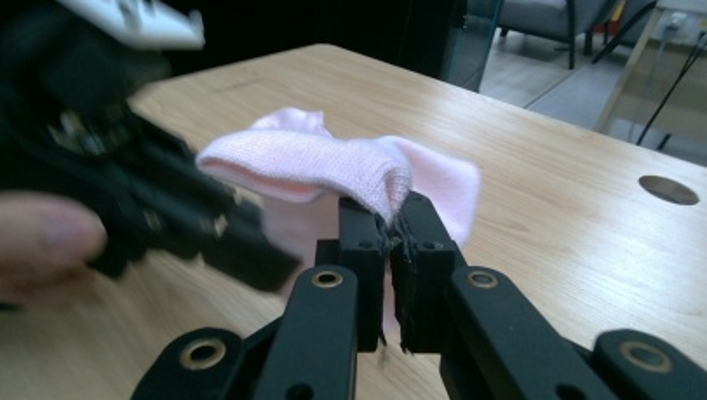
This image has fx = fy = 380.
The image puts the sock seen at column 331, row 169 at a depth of 10.1 cm.
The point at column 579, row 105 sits 232.1 cm from the camera.
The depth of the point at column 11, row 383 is 18.5 cm.
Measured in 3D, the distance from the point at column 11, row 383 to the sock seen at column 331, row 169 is 21.0 cm.
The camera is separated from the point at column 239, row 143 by 11.0 cm.
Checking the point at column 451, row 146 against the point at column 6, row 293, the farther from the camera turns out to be the point at column 451, row 146.
